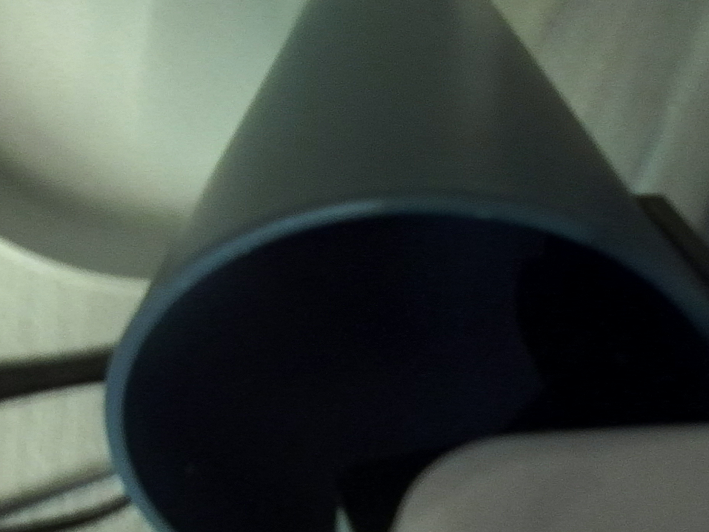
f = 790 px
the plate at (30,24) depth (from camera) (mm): 173
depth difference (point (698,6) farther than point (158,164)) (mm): 219
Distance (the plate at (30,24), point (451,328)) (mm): 115
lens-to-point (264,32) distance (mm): 224
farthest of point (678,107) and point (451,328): point (678,107)
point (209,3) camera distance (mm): 206
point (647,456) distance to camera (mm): 85
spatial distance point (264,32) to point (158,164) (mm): 48
